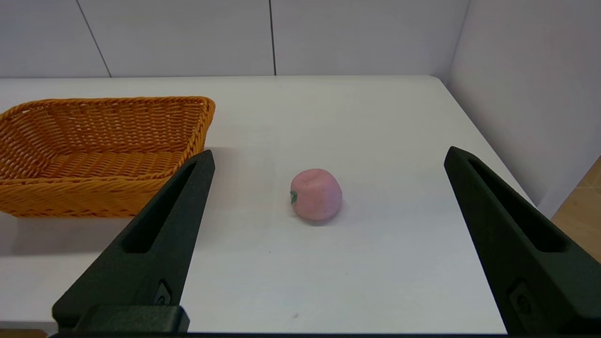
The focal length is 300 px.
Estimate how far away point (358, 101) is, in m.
0.580
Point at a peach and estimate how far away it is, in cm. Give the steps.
Pixel: (316, 191)
Opposite edges: (315, 168), (315, 220)
Span in pixels = 220 − 168 = 52 px
Actual span ≈ 5.8 cm
Distance from the camera = focal length × actual span ÷ span in pixels = 300 × 5.8 ÷ 52 = 33.5 cm
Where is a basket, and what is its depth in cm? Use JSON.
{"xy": [95, 151], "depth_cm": 46.3}
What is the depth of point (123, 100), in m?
0.426
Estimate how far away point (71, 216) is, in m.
0.362
